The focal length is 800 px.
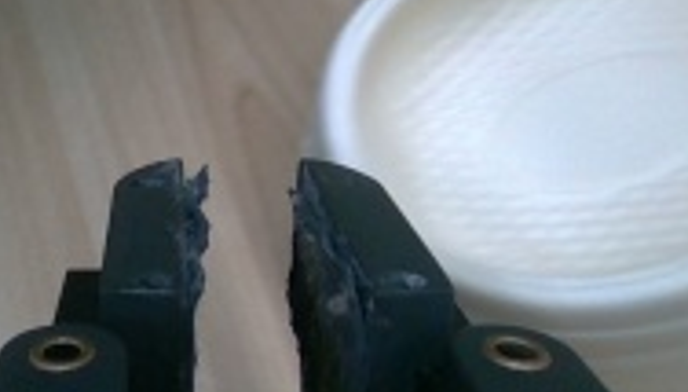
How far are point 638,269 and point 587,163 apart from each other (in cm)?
2.8

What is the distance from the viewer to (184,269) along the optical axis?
0.269 feet

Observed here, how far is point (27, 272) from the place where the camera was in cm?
17.5

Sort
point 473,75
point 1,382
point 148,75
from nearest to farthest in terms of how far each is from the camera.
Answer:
point 1,382 → point 473,75 → point 148,75

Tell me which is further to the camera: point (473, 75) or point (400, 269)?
point (473, 75)

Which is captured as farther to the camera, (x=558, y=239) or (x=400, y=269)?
(x=558, y=239)

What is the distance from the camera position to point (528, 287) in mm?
140

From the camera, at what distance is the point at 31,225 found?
0.593 ft

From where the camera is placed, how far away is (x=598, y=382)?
0.072m

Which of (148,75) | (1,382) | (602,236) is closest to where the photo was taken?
(1,382)

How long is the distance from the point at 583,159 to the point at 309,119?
0.193ft

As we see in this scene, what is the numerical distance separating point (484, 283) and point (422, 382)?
0.213 ft

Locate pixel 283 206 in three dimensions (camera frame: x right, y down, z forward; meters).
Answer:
(-0.014, 0.002, 0.178)

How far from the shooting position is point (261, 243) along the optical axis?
174mm

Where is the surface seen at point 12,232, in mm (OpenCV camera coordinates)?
(-79, 9, 180)

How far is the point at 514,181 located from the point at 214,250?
63 millimetres

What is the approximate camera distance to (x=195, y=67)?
0.199 meters

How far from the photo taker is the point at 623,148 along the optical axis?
6.68 inches

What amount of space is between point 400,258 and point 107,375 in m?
0.032

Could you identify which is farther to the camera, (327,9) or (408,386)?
(327,9)

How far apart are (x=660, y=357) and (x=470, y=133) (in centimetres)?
5.7

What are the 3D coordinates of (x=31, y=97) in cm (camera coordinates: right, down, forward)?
(-8.2, -2.6, 19.9)

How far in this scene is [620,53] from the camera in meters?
0.181
